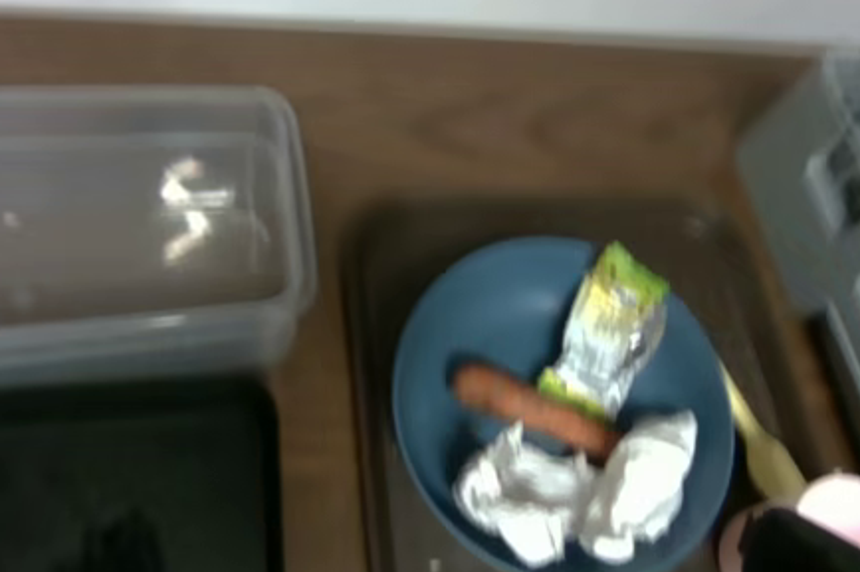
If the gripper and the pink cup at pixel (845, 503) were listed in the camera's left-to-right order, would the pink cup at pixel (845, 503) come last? yes
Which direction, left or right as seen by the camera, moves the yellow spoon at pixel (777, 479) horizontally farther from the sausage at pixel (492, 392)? right
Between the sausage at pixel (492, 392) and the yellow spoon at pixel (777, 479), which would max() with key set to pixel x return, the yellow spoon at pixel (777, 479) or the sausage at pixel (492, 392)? the yellow spoon
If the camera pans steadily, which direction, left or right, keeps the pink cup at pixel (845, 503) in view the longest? right
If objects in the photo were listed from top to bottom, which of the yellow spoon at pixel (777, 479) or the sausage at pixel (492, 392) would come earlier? the sausage
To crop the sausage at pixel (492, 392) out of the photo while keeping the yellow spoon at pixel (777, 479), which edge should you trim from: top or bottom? top
